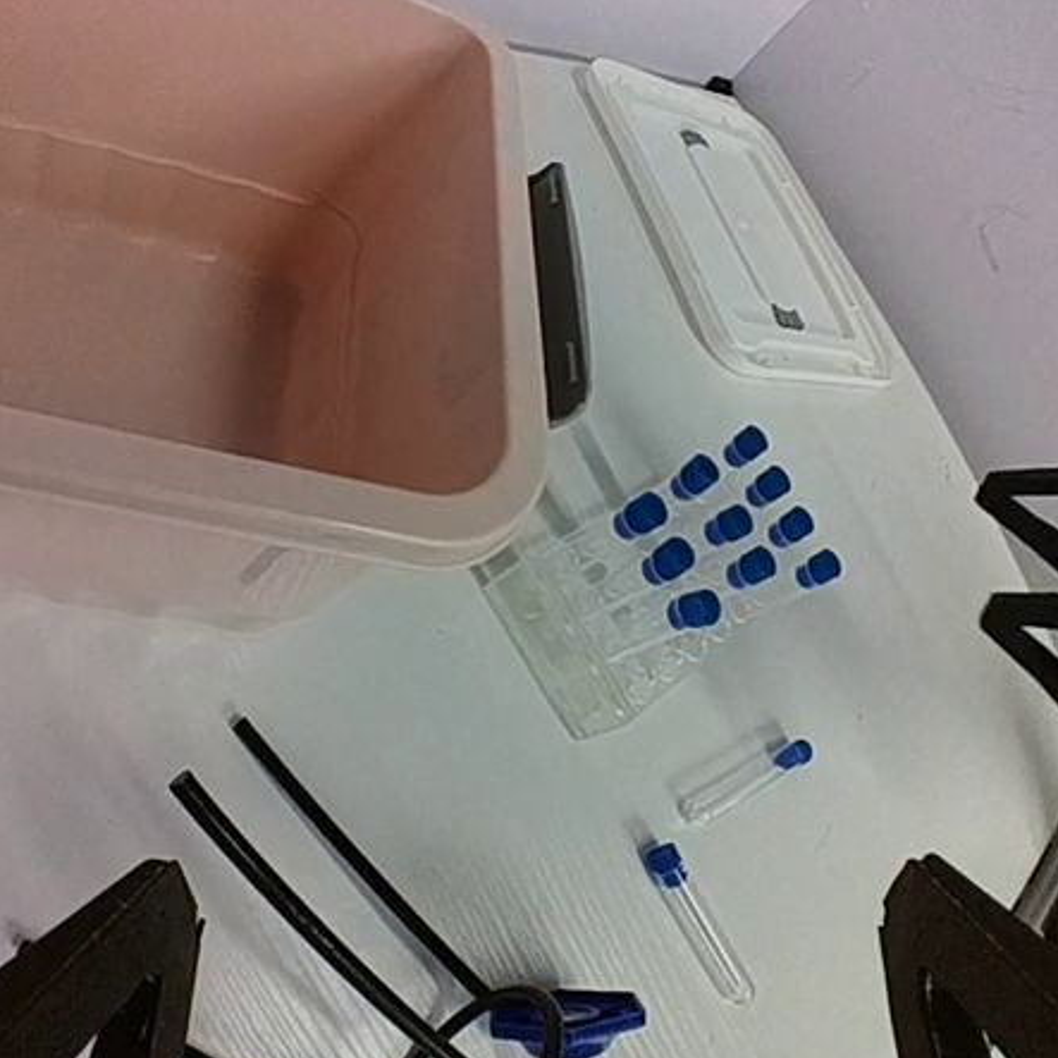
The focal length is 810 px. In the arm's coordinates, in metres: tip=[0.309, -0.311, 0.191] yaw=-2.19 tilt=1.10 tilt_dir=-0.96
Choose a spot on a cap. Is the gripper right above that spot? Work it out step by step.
Cap: pixel (770, 483)
Where the gripper would land: (321, 923)
Offset right in the image ≈ 0.169 m
Offset up in the image ≈ 0.175 m
Image right, in the arm's axes = (cos(yaw), sin(yaw)) = (cos(-2.19), sin(-2.19)) = (-0.580, -0.814)
Image up, in the arm's axes = (-sin(yaw), cos(yaw)) = (0.814, -0.580)
Move = offset right × image right + offset up × image up = 0.169 × (-0.580, -0.814) + 0.175 × (0.814, -0.580) = (0.044, -0.239) m
Target = tip + move = (0.309, -0.311) + (0.044, -0.239) = (0.353, -0.550) m
Distance to move = √(0.044² + (-0.239)²) = 0.243 m
Lined up (within 0.02 m)? 0.243 ≥ 0.02, so no
